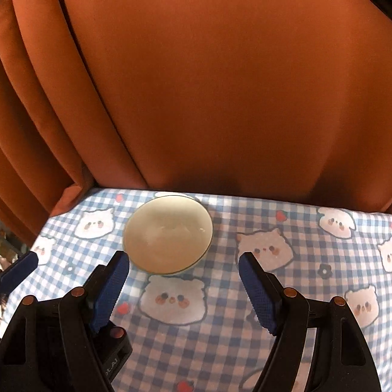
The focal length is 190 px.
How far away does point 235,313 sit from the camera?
21.9cm

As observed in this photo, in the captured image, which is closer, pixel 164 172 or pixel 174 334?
pixel 174 334

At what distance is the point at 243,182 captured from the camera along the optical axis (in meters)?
0.34

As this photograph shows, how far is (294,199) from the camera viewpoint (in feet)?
1.12

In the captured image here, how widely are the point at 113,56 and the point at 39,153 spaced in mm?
342

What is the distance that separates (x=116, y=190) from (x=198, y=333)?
0.34 meters

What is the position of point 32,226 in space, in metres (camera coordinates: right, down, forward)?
(-0.655, 0.112, 0.523)

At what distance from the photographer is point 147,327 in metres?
0.21

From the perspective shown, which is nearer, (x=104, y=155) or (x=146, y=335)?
(x=146, y=335)

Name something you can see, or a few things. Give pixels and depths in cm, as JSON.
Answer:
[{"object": "bowl", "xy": [168, 235], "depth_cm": 28.3}, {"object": "tablecloth", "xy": [320, 271], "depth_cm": 24.1}]

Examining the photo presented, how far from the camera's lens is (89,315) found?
5.9 cm

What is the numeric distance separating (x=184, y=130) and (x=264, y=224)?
0.695 feet

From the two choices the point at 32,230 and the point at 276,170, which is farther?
the point at 32,230

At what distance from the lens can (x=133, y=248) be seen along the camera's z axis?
240 mm

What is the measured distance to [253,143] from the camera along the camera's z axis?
270 mm

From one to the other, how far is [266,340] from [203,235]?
181mm

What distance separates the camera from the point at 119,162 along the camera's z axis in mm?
332

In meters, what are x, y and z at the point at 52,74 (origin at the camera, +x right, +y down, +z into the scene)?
(-0.209, -0.190, 0.169)
